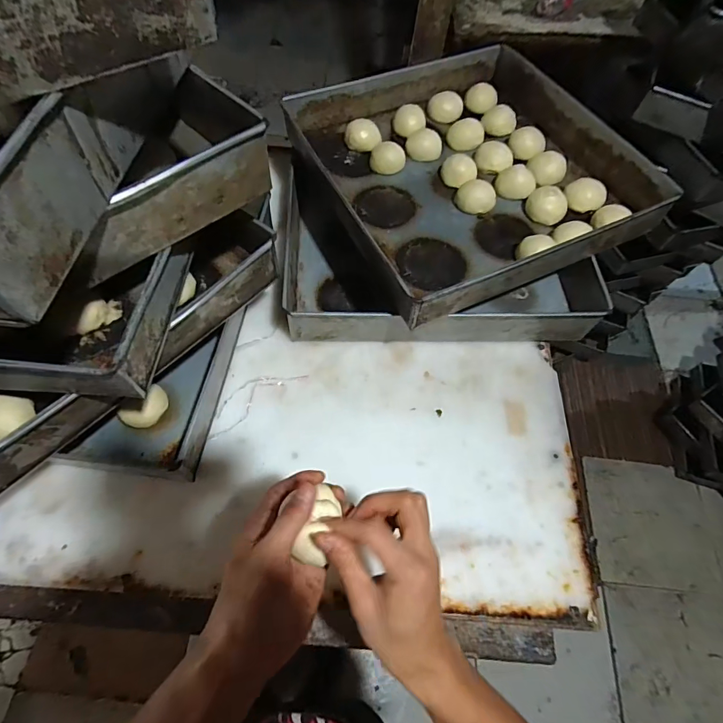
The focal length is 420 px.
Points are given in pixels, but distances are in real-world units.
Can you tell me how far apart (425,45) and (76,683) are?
1.941m

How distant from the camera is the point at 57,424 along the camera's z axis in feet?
1.238

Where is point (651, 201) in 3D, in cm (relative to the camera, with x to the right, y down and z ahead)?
(38.8, -21.4, 56.8)

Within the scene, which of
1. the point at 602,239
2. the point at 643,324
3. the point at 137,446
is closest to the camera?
the point at 137,446

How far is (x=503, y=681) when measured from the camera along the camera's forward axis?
3.671 ft

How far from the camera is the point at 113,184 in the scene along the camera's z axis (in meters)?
0.298

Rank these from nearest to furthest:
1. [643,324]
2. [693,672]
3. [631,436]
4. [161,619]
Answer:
1. [161,619]
2. [693,672]
3. [631,436]
4. [643,324]

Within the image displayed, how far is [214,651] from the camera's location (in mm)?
254

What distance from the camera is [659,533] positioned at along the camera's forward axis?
129.2 cm

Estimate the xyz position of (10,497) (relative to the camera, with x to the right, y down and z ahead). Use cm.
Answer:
(-37.3, 14.5, 44.5)

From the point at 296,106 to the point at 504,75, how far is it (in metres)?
0.364

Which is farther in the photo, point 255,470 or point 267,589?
point 255,470

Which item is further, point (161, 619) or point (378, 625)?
point (161, 619)

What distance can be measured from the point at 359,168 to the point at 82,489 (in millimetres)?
553

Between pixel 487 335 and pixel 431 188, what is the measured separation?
0.238m

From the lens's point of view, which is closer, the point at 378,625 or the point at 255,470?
the point at 378,625

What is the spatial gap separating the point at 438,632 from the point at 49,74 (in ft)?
1.347

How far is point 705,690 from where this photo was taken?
1.148m

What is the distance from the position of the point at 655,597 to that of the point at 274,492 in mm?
1407

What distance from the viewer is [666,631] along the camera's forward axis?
1198 millimetres

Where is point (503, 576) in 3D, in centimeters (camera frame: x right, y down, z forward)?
(14.8, 22.5, 44.1)

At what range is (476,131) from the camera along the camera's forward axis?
0.656 meters

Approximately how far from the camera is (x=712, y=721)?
1.116m
